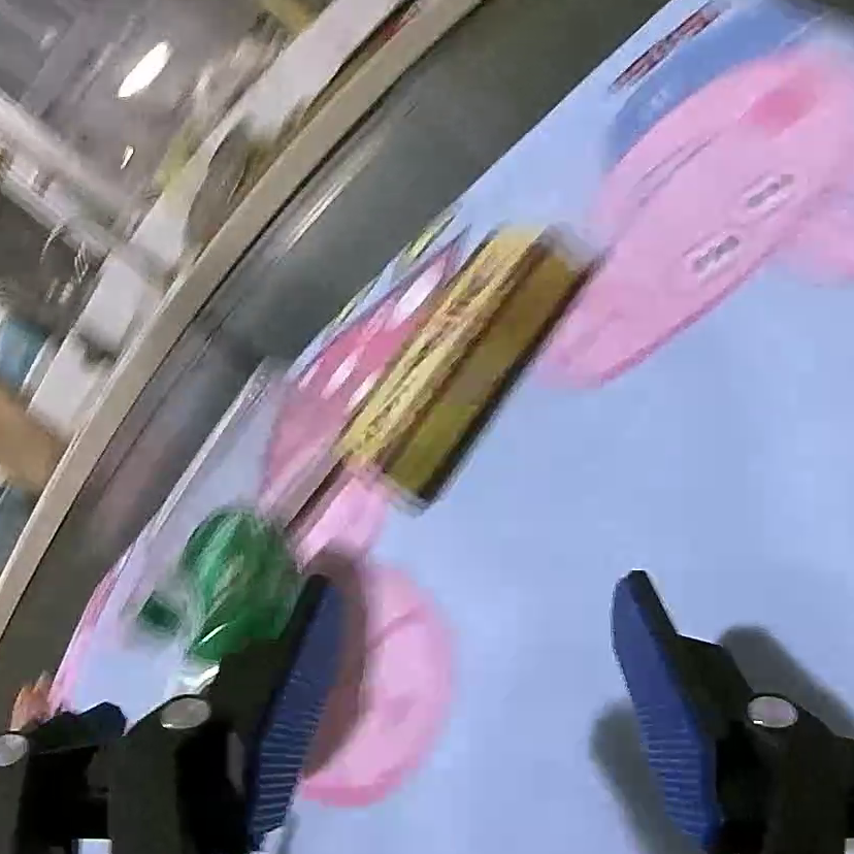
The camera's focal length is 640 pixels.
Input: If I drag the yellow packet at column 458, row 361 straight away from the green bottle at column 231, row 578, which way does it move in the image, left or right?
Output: right
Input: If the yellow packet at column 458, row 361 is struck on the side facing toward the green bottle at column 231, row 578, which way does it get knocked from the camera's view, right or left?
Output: right
